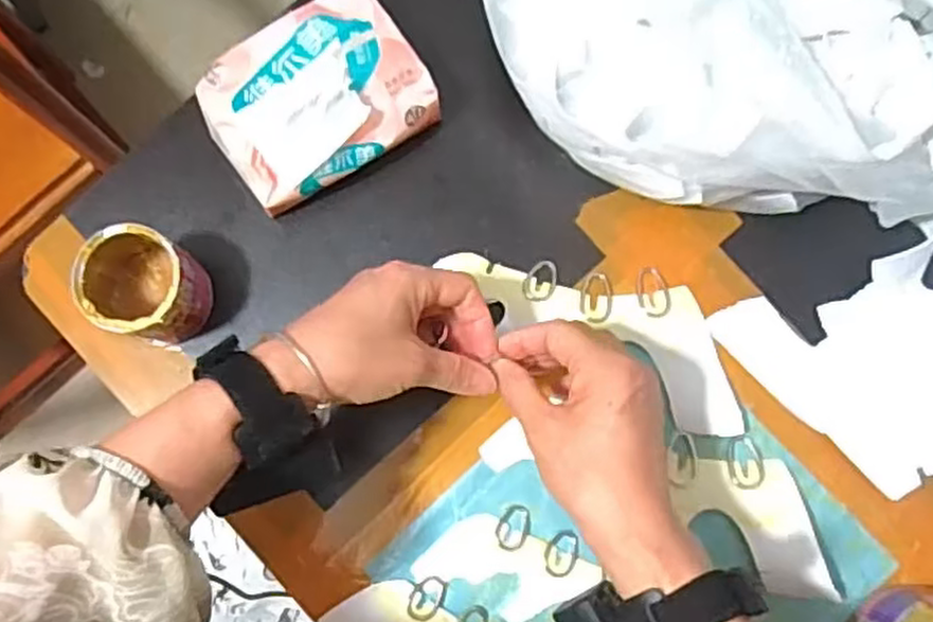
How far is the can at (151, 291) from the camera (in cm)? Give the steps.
Edges: (71, 285), (213, 285)
True size ≈ 9.0 cm
Size in the image = 213 - 71 = 142 px
Focal length ≈ 780 px
Depth = focal length · true size / size in the image = 780 · 9.0 / 142 = 49.4 cm
